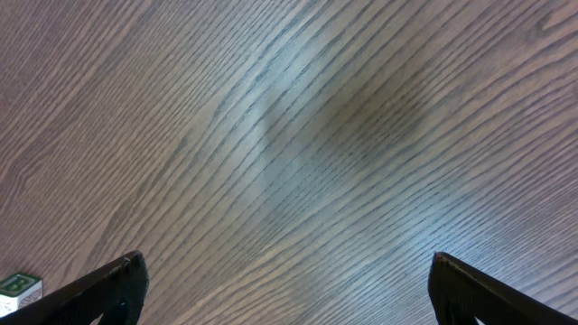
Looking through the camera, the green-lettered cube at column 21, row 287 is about 12 inches away.
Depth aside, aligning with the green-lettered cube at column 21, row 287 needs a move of 11 inches left and 7 inches down.
